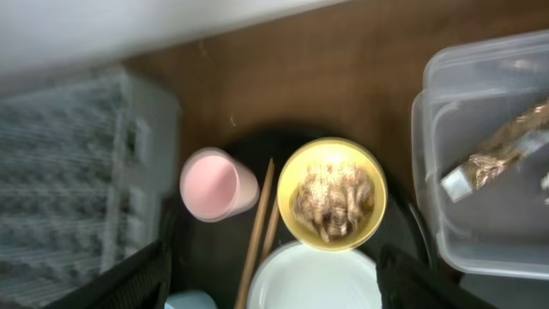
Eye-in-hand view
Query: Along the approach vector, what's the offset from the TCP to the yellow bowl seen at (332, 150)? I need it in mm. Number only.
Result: 242
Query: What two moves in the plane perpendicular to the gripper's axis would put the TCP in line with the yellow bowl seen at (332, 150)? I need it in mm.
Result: right: 72; down: 67
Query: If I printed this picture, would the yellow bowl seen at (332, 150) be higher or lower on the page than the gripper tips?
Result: higher
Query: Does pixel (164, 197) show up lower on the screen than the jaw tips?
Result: no
